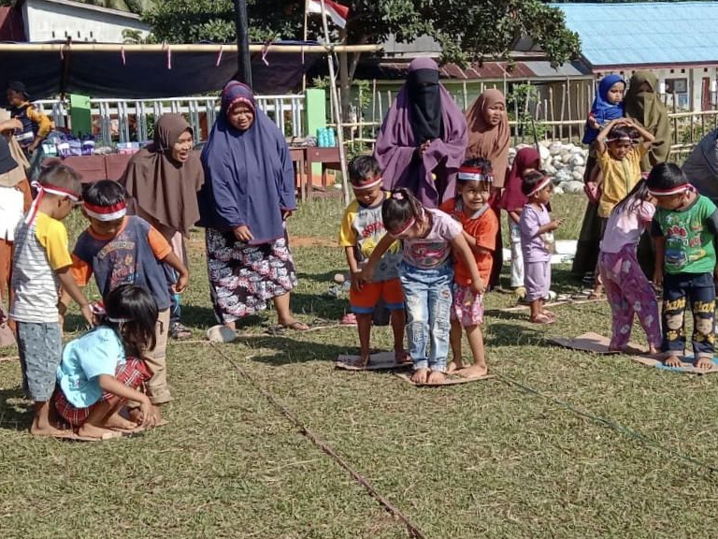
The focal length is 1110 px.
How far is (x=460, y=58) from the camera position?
911 inches

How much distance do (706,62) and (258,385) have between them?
27.8 metres

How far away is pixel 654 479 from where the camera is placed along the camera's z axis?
4.63 m

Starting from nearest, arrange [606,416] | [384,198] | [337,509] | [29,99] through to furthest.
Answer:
[337,509], [606,416], [384,198], [29,99]

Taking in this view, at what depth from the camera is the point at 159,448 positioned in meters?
5.37

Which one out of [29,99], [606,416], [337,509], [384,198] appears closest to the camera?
[337,509]

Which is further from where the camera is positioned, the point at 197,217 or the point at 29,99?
the point at 29,99

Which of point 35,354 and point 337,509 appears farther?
point 35,354

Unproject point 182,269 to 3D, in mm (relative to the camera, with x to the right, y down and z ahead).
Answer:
(-998, -3, 6321)

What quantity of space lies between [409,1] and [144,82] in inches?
351

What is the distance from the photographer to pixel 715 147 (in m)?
7.78

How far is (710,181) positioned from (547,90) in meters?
25.5

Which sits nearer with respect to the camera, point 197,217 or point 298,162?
point 197,217

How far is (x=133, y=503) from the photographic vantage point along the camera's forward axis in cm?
465

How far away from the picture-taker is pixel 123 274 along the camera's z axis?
604cm

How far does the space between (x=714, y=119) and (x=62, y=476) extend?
17.9m

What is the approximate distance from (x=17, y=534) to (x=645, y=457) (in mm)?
2670

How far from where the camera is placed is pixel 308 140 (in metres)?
15.3

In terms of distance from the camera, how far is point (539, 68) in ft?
105

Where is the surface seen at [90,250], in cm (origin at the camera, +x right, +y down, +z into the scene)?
(-146, -10, 609)

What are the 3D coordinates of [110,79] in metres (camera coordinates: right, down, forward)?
(-3.22, -2.47, 14.49)

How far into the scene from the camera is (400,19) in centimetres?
2250

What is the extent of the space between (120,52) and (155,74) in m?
0.85
